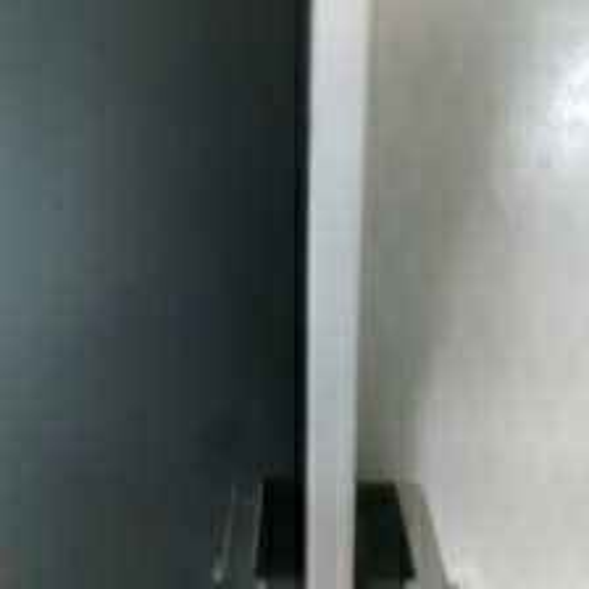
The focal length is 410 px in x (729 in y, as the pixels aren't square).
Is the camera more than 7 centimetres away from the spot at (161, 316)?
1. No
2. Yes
2
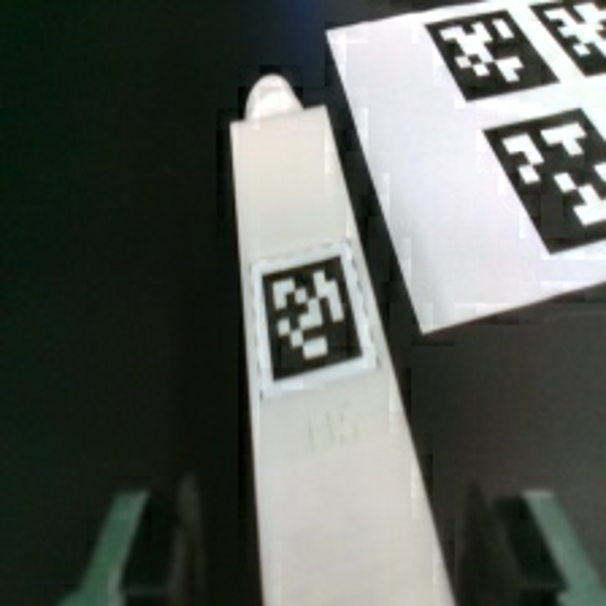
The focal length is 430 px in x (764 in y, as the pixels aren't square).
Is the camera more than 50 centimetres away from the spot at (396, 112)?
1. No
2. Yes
1
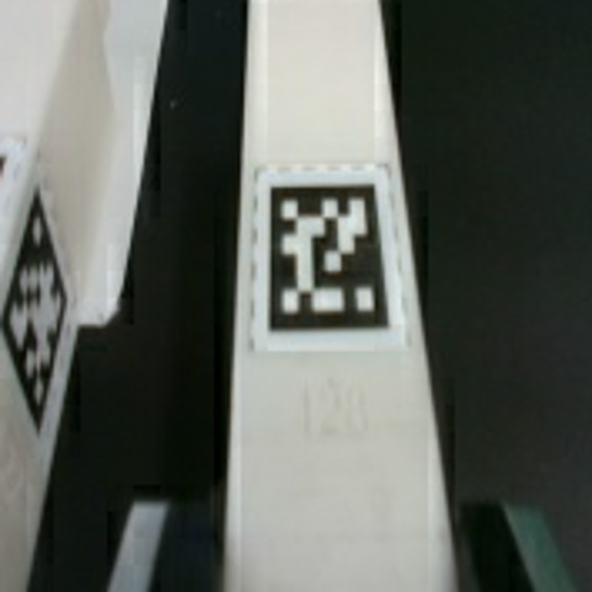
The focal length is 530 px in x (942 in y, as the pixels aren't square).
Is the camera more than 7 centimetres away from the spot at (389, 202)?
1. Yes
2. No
1
